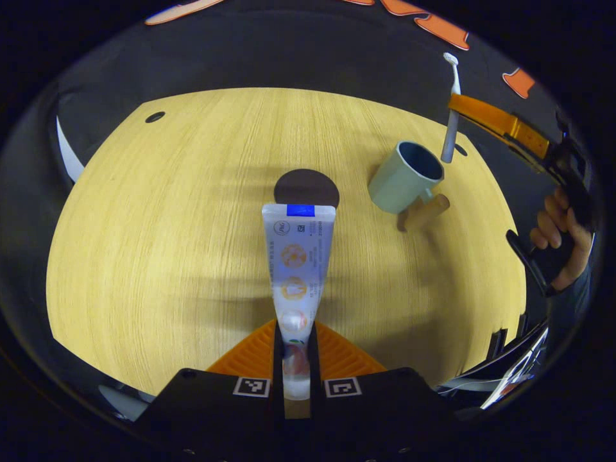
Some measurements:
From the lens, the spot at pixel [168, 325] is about 6.8 inches away.
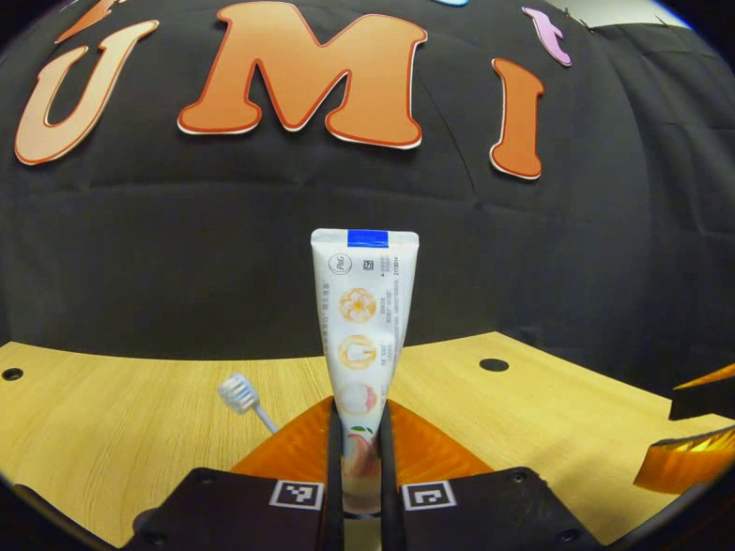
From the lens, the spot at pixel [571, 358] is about 30.6 inches away.
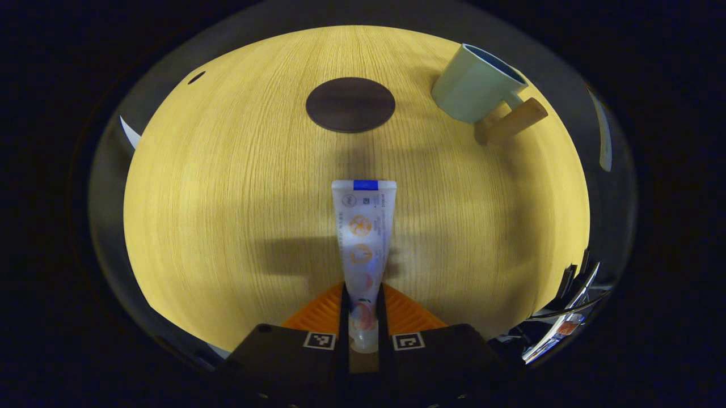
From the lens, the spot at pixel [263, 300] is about 5.6 inches away.
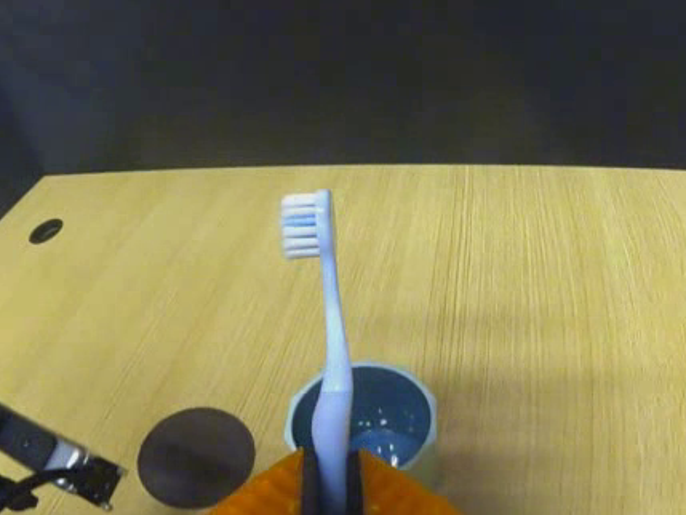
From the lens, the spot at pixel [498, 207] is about 18.8 inches away.
